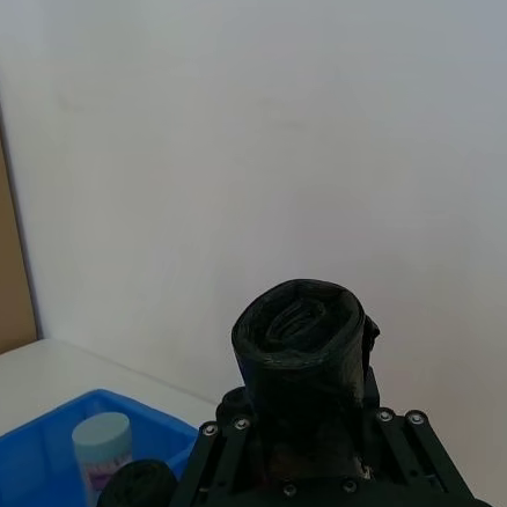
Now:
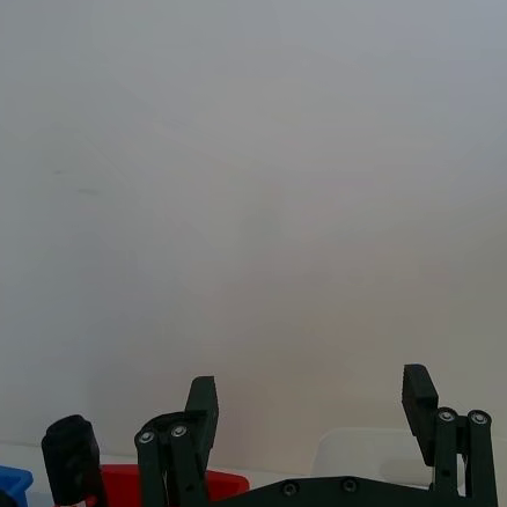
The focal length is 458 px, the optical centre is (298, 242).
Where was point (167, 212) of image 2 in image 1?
[389, 150]
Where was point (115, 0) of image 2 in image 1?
out of view
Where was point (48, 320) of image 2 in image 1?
[239, 273]
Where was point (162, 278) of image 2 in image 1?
[372, 237]
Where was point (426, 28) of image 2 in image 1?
out of view
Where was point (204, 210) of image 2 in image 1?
[440, 147]
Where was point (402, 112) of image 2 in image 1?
out of view
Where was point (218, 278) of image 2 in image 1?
[447, 243]
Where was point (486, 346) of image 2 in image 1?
out of view
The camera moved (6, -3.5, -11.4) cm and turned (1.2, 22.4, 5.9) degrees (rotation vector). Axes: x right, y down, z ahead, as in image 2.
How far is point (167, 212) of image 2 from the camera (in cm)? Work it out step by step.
Match in image 1: (389, 150)
Lens distortion: small
Corrected for the turn = (389, 150) rotated by (-1.2, -22.4, -5.9) degrees = (198, 160)
Parallax in y = 160 - 212 = -52 px
Pixels from centre = 160 - 242 = -82 px
Depth = (focal length · move down - pixels from centre · move ahead) / parallax = (458 · (-3.5) - (-82) · (-11.4)) / (-52) = (-1603 - 934.8) / (-52) = -2537.8 / (-52) = 48.8 cm
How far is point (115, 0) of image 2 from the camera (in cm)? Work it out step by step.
Match in image 1: out of view, so can't triangulate
Depth by eye ≈ 43.9 cm
